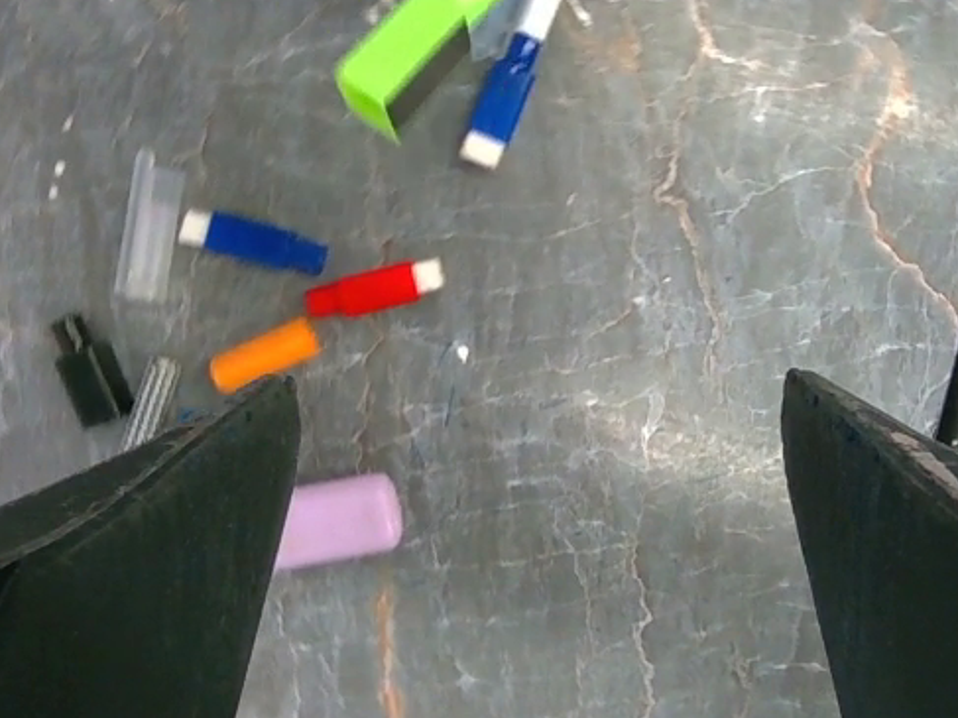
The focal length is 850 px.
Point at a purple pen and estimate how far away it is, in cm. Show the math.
Pixel: (347, 510)
Edges: (327, 483), (341, 560)
Size in the image = sqrt((341 - 327)^2 + (560 - 483)^2) = 78 px
True size: about 2.3 cm
Distance = focal length * true size / size in the image = 850 * 2.3 / 78 = 25.1 cm
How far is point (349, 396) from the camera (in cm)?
26.5
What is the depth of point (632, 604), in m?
0.279
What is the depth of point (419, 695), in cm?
27.5
